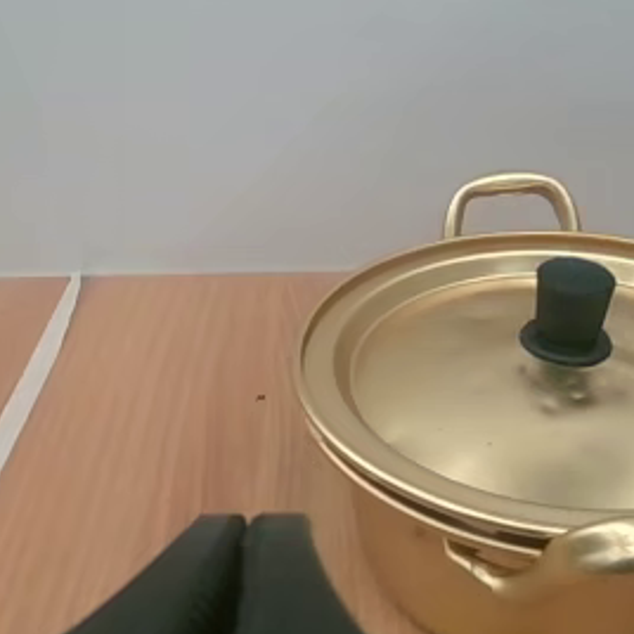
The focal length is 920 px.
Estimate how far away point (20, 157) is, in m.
0.468
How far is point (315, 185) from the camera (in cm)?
47.8
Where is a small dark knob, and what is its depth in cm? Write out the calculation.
Pixel: (573, 287)
Edge pixels: (564, 365), (572, 259)
Apparent size = sqrt((572 - 564)**2 + (365 - 259)**2) = 106 px
Actual size ~ 3.3 cm
Depth = focal length * actual size / apparent size = 920 * 3.3 / 106 = 28.6 cm
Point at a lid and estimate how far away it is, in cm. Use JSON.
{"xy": [533, 382], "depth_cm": 27.2}
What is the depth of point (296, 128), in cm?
46.1
